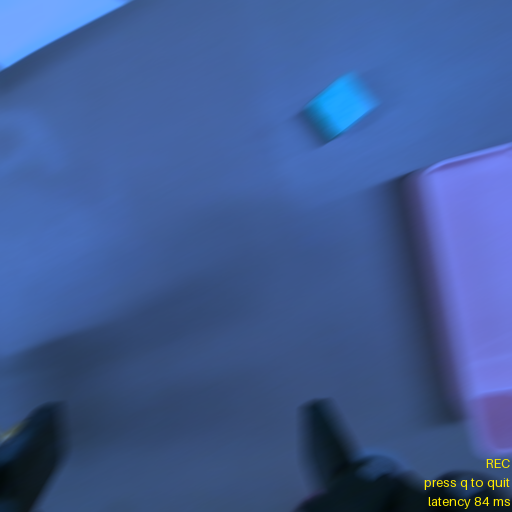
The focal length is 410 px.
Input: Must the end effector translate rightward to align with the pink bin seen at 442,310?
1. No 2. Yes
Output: 2
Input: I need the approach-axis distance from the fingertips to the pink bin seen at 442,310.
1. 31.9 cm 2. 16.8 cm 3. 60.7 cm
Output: 1
